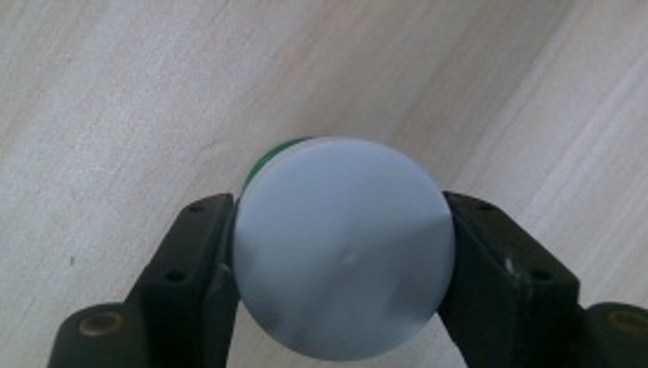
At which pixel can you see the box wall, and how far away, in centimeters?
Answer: The camera can't see the box wall from here.
